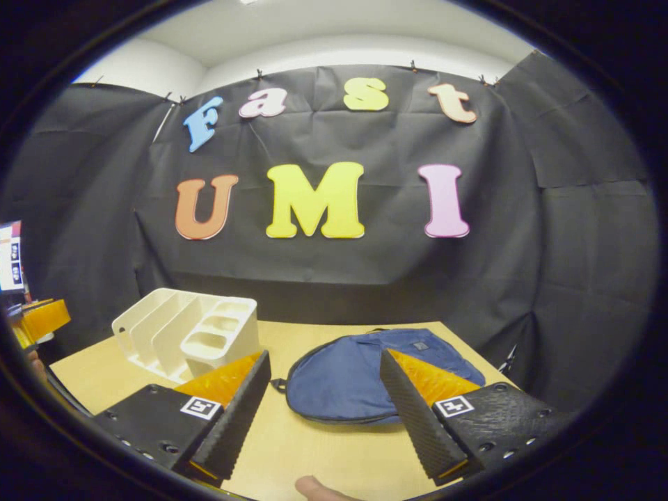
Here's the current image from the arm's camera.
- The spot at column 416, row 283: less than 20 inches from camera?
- no
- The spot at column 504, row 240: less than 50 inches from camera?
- yes
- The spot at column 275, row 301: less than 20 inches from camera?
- no
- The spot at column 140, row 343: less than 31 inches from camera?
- yes
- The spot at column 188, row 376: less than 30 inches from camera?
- yes
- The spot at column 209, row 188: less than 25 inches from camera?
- no
